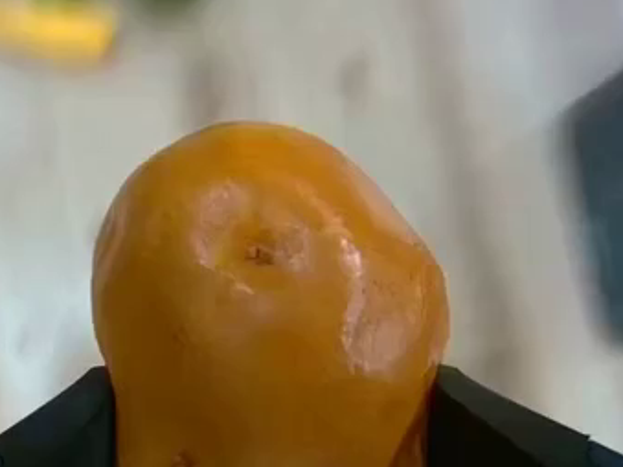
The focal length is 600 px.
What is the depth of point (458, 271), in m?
0.272
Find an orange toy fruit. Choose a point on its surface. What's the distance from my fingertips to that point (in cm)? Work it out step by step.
Where the fingertips would meet: at (285, 400), depth ≈ 10.9 cm
Orange toy fruit: at (269, 285), depth ≈ 8.7 cm
Forward = object depth − fingertip depth = 8.7 − 10.9 = -2.2 cm
Right of the fingertips ≈ -0.5 cm
Down from the fingertips ≈ -2.0 cm
Distance = √(forward² + right² + down²) = √((-2.2)² + (-0.5)² + (-2.0)²) = 3.0 cm
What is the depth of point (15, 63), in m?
0.257
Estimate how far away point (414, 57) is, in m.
0.275
